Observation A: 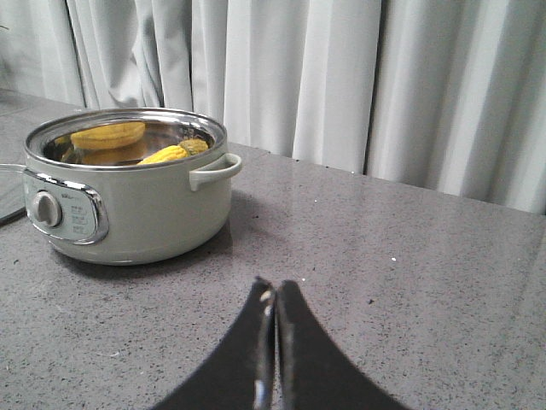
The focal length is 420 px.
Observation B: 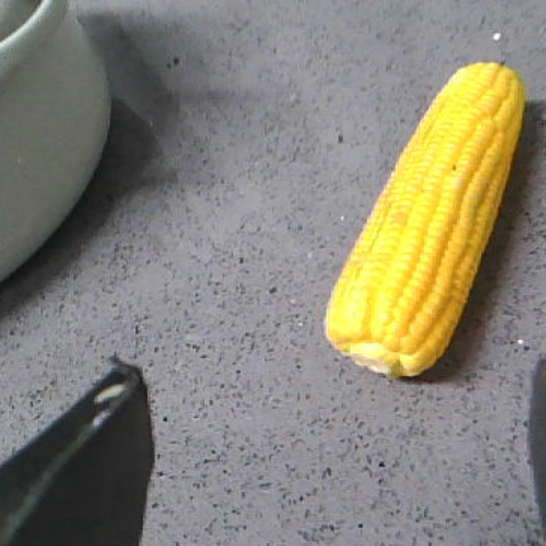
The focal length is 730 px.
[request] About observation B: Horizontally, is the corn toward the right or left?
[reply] Right
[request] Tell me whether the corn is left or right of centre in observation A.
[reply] Left
